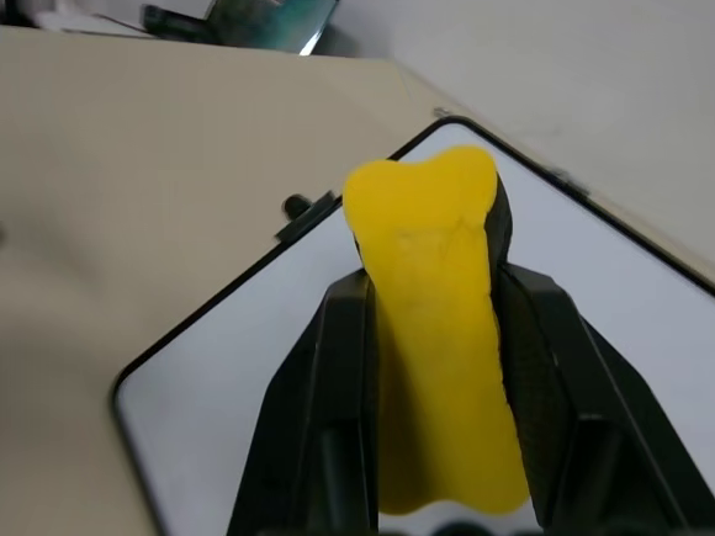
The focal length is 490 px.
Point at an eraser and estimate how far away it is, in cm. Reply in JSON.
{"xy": [434, 316], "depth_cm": 8.6}
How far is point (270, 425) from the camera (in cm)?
6.3
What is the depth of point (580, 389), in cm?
6.3
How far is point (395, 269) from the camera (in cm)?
8.8
